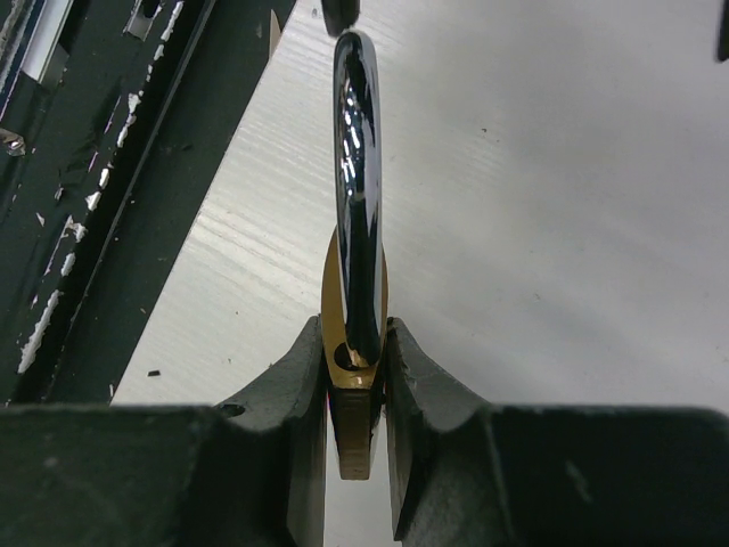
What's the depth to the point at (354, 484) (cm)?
I'd say 20.8 centimeters.
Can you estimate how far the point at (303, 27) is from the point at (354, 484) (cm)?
Estimated: 20.7 centimeters.
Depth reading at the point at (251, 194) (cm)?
Estimated at 20.1 centimeters.
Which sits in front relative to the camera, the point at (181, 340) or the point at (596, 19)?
Going with the point at (596, 19).
